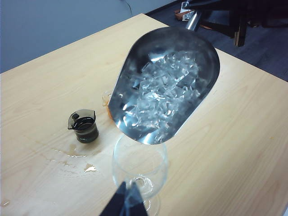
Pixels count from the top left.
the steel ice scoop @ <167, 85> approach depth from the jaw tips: 18.3 centimeters
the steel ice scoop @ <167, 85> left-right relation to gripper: right
